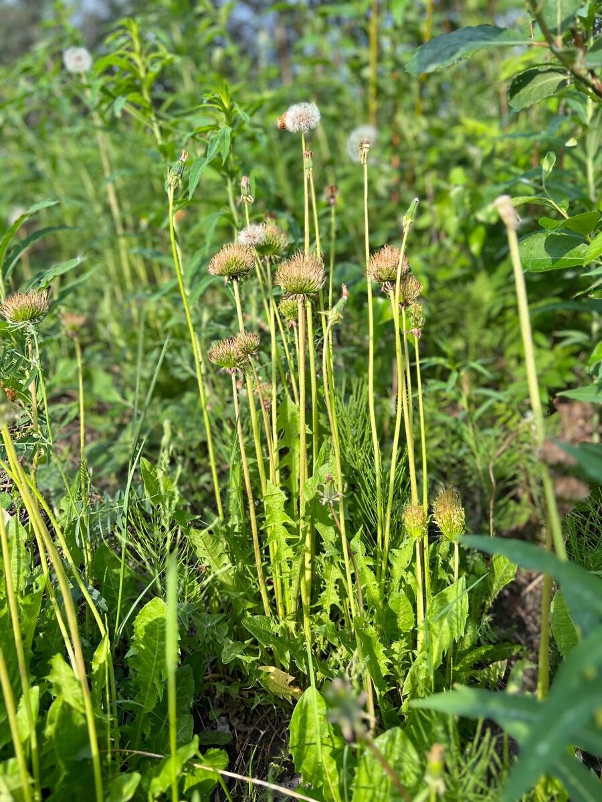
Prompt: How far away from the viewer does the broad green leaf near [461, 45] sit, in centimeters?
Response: About 66.3 cm from the camera.

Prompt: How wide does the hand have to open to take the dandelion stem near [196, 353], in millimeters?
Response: 4 mm, roughly.

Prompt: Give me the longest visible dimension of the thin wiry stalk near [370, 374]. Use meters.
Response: 0.301 m, roughly.

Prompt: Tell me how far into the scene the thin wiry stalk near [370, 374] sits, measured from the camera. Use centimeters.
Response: The thin wiry stalk near [370, 374] sits about 72.2 cm away.

